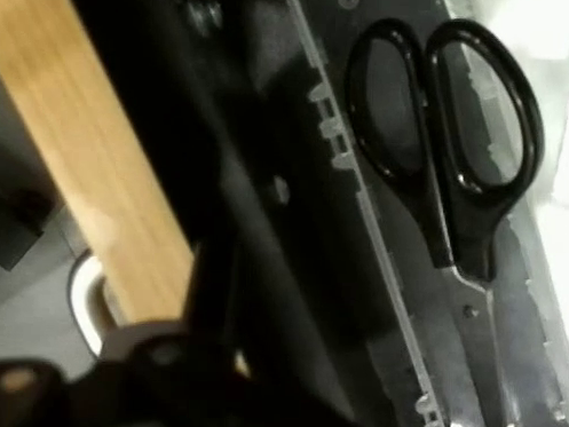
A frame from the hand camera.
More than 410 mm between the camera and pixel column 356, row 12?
no
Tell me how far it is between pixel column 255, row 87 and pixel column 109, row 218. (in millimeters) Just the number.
71
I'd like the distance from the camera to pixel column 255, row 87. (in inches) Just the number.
8.9
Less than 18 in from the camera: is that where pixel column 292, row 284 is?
yes
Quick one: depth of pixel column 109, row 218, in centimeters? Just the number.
17.1
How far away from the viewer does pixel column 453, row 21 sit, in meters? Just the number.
0.207
